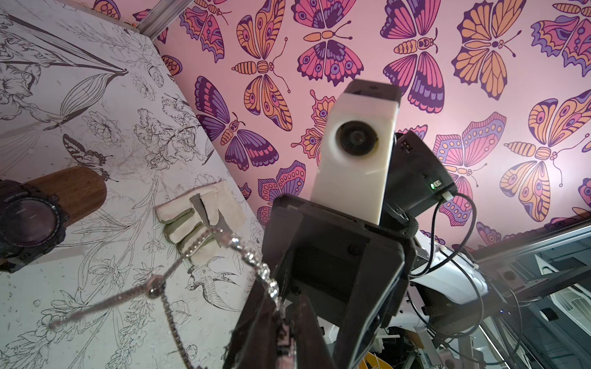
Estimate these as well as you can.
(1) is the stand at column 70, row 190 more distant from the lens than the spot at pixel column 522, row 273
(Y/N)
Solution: N.
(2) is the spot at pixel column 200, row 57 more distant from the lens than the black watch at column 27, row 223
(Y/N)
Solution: Y.
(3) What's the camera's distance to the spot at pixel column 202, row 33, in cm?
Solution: 60.9cm from the camera.
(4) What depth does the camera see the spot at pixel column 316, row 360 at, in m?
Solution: Close to 0.062m.
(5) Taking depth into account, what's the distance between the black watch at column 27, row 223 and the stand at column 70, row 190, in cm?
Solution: I get 5.1cm.
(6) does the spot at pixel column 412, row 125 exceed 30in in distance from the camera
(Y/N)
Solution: N.
